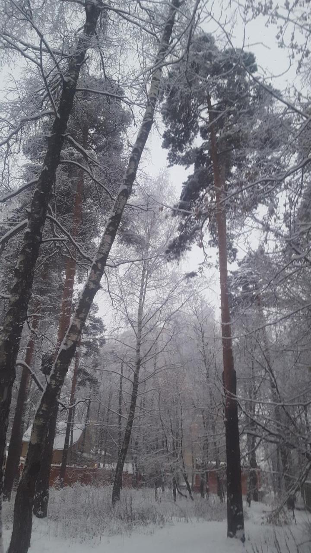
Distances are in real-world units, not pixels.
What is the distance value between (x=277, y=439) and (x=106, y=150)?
8152 mm

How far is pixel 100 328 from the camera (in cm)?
1522

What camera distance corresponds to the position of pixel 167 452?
1666 cm

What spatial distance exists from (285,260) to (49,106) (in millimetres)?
5571

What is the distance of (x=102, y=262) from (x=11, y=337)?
165 cm

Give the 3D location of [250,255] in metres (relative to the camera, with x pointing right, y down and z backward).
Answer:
(1.93, -0.42, -6.00)

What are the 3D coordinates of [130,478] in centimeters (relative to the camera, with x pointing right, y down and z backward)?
(-192, 1531, -2234)

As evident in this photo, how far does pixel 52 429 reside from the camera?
8.13m

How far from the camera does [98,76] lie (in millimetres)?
5777

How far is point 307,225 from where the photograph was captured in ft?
14.4

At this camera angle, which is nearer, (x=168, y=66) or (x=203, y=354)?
(x=168, y=66)

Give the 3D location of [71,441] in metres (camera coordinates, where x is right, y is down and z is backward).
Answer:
(-6.79, 13.34, -23.75)

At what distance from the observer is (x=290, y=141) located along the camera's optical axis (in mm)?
3777

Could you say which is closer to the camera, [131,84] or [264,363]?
[131,84]

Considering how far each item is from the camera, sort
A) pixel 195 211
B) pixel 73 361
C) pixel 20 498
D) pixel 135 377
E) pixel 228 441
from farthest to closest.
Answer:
pixel 73 361 > pixel 135 377 > pixel 228 441 > pixel 195 211 > pixel 20 498

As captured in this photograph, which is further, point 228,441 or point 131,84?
point 228,441

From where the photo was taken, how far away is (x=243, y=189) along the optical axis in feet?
13.9

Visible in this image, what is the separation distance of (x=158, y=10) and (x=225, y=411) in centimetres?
863

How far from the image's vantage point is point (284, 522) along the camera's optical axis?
7.18 metres

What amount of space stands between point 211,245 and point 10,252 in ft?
22.2

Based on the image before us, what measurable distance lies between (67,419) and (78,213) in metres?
12.9

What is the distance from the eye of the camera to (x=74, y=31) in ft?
15.5

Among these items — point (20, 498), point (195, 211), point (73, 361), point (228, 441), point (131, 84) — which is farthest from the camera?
point (73, 361)
